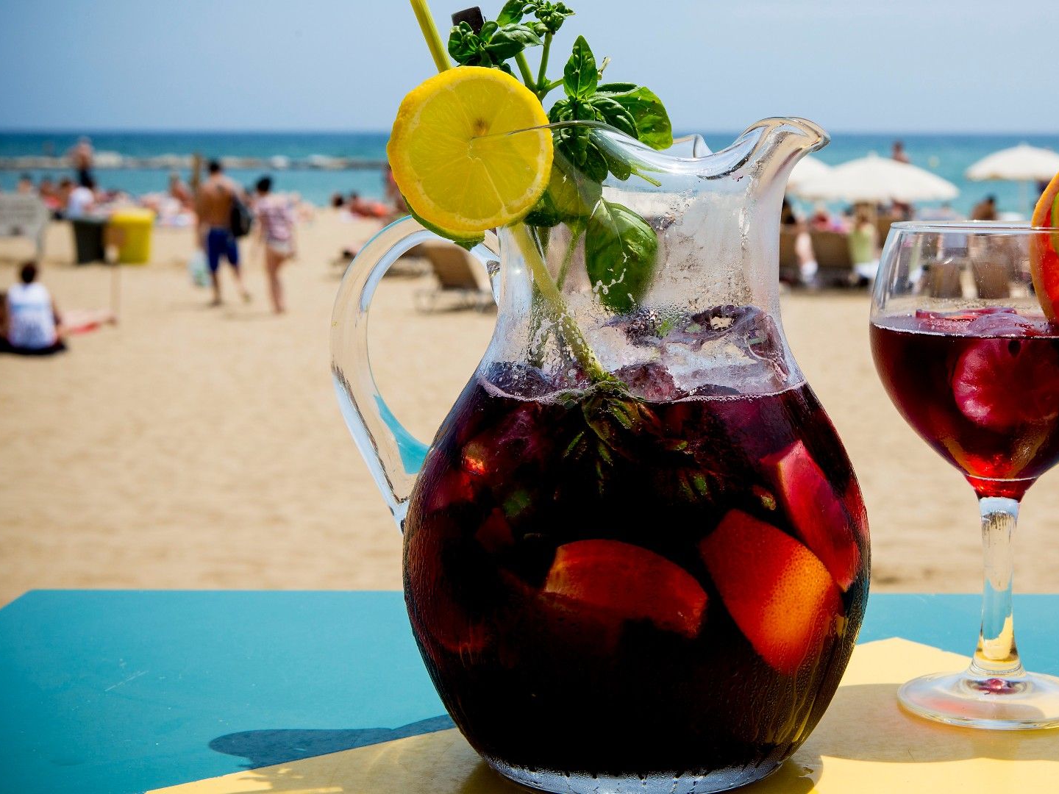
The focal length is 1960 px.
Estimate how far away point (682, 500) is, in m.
0.65
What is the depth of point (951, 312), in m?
0.78
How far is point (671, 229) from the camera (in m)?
0.68
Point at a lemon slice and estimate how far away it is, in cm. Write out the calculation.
Position in the image: (469, 150)
Edges: (455, 237), (485, 68)
Size in pixels = √((485 - 455)² + (237 - 68)²) = 172 px
Physical size ≈ 5.7 cm
Distance from the camera = focal length × physical size / size in pixels = 1960 × 5.7 / 172 = 65.0 cm
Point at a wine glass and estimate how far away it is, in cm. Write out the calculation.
Position in the image: (997, 417)
Edges: (993, 226), (1006, 726)
Size in pixels = √((1006 - 993)² + (726 - 226)²) = 500 px
Physical size ≈ 19.7 cm
Distance from the camera = focal length × physical size / size in pixels = 1960 × 19.7 / 500 = 77.2 cm
